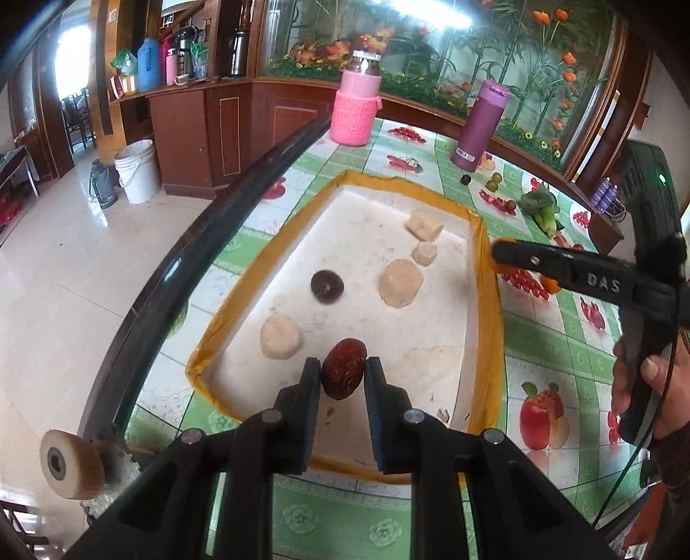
**Question:** If a robot wrongly reported which side of the dark round fruit at (327,284) the purple flask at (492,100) is on, what did it report, left or right?
**Answer:** left

**Question:** Suppose the purple flask leans over sideways onto the wrinkled dark red date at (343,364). Which side of the purple flask should be propped, left or right, camera's view?
**Answer:** left

**Question:** Were the photo printed and hung upside down on a wall, which of the beige chunk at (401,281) or the purple flask would be seen nearer the floor?
**Answer:** the purple flask

**Question:** If the two were slid sideways, each keeping its distance from the camera, until they overlapped in the picture, which of the wrinkled dark red date or the beige chunk would be partly hidden?
**Answer:** the beige chunk

**Question:** A robot reported the dark round fruit at (327,284) as the more distant object compared with the purple flask. Was that report accurate?
**Answer:** no

